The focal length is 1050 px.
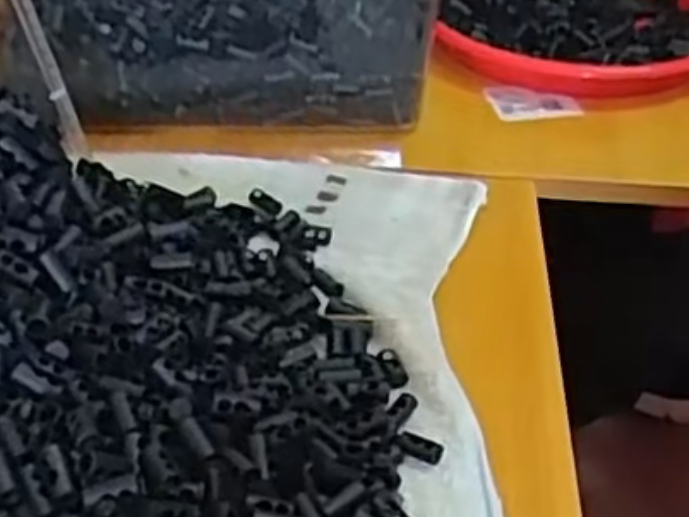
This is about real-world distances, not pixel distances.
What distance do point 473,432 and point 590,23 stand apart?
16.32 inches

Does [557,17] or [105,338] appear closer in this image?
[105,338]

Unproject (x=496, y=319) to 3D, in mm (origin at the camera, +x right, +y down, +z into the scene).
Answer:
(102, 41, 696)

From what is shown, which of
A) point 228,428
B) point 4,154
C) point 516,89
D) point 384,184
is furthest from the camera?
point 516,89

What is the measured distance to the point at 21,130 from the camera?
496mm

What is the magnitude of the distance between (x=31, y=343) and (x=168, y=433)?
0.071 m

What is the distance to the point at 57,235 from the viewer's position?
45.3cm

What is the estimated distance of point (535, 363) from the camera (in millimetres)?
707

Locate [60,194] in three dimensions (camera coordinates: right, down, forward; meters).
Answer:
(-0.118, -0.027, 0.476)

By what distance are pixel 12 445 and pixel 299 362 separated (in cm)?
12.3

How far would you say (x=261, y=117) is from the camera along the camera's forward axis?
2.118 ft

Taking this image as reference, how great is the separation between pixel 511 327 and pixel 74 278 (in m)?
0.335

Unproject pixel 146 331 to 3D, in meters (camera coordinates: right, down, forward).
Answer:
(-0.076, 0.029, 0.435)

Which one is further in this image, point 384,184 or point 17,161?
point 384,184

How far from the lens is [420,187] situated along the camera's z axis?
0.587 metres

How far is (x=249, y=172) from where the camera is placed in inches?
24.13

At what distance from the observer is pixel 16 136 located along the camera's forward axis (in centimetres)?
49.2

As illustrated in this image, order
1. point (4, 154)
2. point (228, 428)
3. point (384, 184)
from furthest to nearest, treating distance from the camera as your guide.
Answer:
point (384, 184) > point (4, 154) > point (228, 428)

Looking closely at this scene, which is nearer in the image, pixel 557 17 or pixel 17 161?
pixel 17 161

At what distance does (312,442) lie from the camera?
1.330ft

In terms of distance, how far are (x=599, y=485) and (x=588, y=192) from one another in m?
0.494

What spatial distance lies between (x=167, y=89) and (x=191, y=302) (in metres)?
0.203

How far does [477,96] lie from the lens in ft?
2.314
